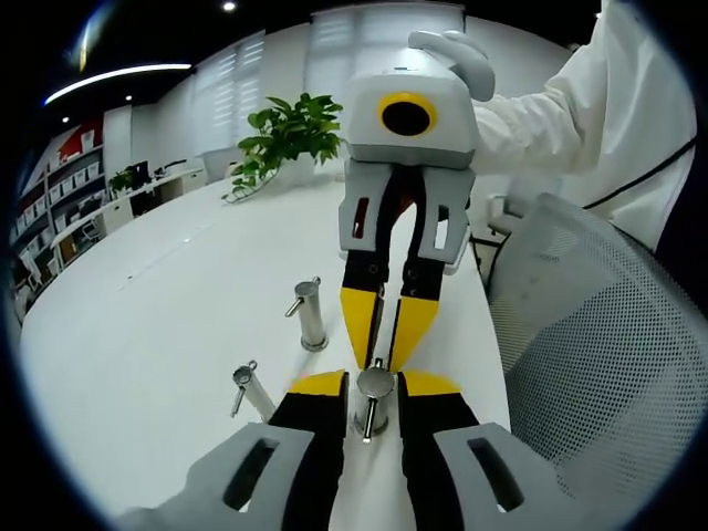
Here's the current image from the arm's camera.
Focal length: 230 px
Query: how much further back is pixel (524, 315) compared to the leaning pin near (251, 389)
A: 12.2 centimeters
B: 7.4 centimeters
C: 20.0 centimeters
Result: A
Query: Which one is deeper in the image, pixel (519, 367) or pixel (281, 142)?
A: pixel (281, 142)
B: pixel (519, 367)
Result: A
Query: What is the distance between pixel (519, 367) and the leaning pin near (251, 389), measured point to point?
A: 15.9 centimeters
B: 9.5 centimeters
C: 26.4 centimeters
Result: C
